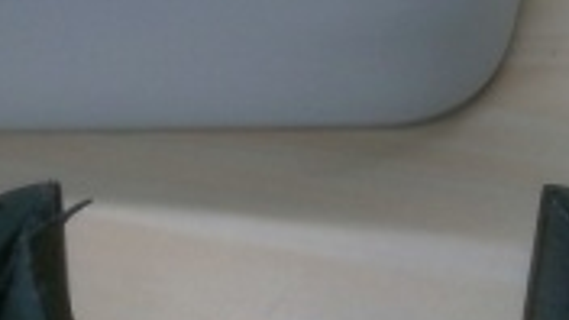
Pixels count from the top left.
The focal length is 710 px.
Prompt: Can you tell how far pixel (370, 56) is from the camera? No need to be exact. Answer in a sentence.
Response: Relative to the camera, pixel (370, 56) sits at a depth of 20 cm.

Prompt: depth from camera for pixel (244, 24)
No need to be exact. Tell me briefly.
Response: The photo places pixel (244, 24) at a depth of 20 cm.

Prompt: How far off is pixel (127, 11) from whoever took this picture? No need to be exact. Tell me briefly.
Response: Measured from the camera, pixel (127, 11) is 21 cm away.

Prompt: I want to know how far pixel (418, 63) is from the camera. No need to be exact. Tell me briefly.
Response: From the lens, pixel (418, 63) is about 19 cm away.

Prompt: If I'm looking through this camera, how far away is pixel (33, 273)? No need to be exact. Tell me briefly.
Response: The range from the camera to pixel (33, 273) is 8 cm.

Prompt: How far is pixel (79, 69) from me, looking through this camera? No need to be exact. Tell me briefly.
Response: Looking through the camera, pixel (79, 69) is about 24 cm away.

